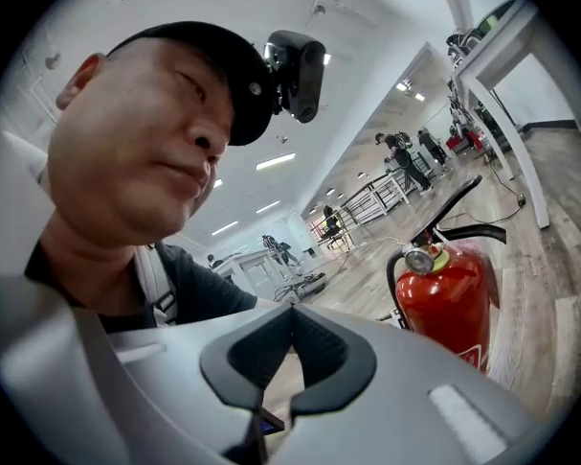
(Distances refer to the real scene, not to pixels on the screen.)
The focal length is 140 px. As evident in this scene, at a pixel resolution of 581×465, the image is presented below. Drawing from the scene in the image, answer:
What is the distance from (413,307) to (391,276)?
84 millimetres

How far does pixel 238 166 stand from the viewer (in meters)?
4.19

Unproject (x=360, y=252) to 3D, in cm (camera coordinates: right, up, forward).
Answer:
(95.0, -27.3, 185.2)

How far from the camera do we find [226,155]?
3495 millimetres

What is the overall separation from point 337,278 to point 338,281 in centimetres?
9.3

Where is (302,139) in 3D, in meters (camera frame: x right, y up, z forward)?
(0.387, 2.984, 4.217)

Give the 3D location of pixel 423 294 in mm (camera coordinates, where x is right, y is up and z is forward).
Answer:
(152, -71, 123)

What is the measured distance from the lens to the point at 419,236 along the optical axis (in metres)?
0.15

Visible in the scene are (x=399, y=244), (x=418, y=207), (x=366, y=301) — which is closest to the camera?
(x=366, y=301)

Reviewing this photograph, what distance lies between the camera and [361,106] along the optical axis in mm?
2582

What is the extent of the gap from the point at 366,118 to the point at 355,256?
3234mm

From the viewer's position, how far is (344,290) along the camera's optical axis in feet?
3.69

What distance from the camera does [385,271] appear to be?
0.96m

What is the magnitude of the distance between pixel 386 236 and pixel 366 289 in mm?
1176

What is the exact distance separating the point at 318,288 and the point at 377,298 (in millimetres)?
823

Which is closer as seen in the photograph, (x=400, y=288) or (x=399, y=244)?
(x=400, y=288)

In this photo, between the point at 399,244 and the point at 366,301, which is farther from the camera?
the point at 399,244

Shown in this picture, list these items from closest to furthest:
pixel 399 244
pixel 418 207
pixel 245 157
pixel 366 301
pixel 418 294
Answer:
1. pixel 418 294
2. pixel 366 301
3. pixel 399 244
4. pixel 418 207
5. pixel 245 157

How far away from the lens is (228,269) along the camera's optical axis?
1274mm

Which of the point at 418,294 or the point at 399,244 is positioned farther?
the point at 399,244

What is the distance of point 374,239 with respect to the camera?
2.02 m

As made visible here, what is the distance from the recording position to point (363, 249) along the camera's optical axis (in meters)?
1.90

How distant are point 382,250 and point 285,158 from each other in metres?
3.47
